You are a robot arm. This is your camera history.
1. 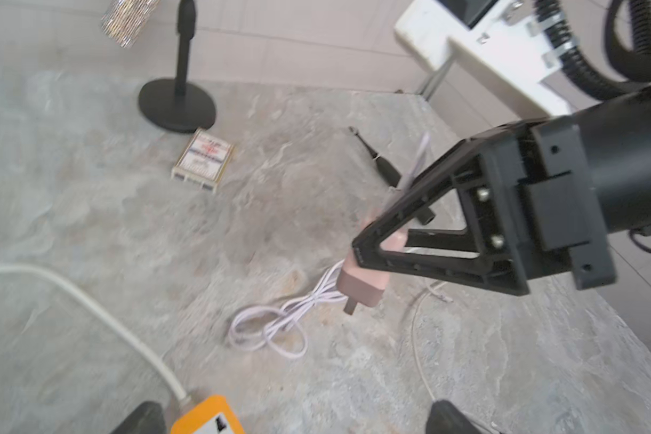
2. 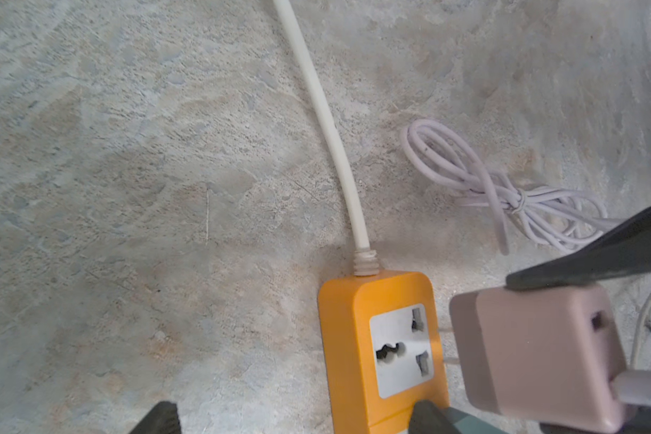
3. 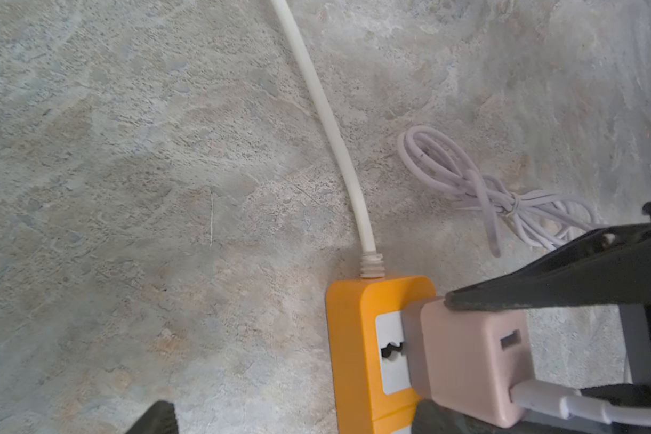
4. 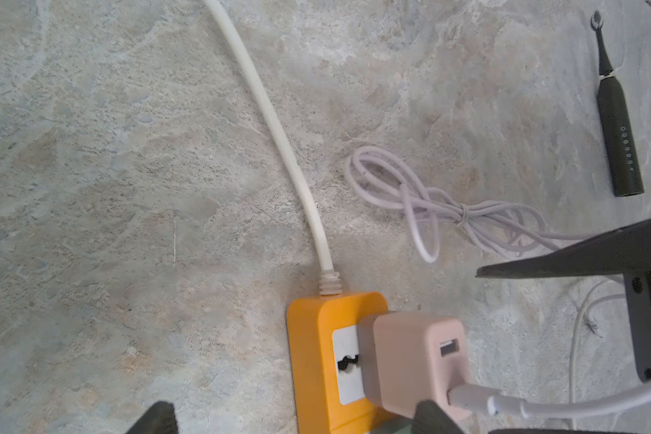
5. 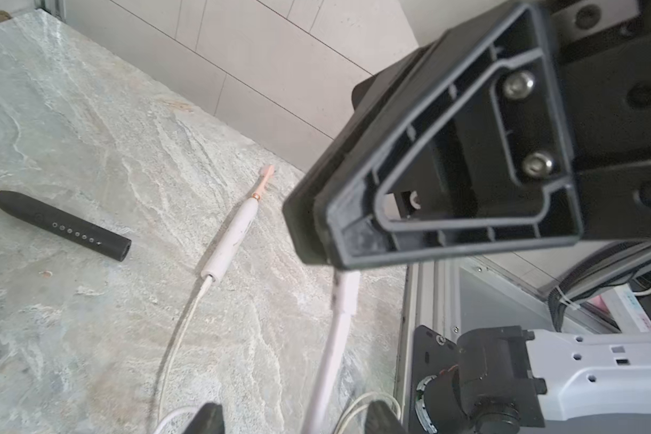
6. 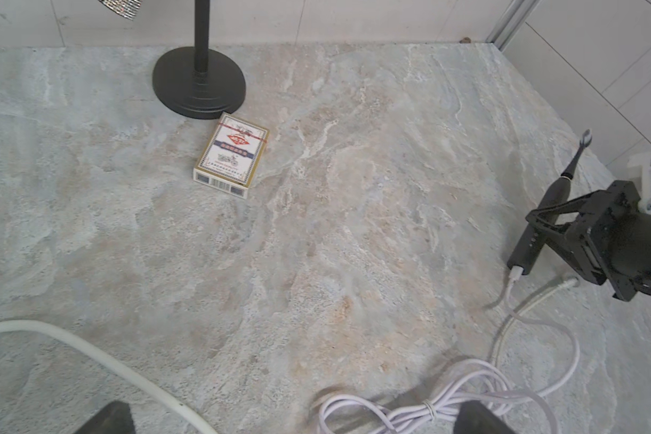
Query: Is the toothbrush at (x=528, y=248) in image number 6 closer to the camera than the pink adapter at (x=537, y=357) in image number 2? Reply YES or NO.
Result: NO
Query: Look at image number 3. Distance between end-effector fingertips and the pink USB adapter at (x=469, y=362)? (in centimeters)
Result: About 8.9 cm
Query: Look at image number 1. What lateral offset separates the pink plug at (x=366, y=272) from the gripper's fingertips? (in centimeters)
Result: Right 3.9 cm
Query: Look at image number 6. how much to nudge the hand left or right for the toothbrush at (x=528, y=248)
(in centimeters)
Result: Right 26.4 cm
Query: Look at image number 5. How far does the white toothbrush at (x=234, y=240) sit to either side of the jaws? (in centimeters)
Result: Left 7.5 cm
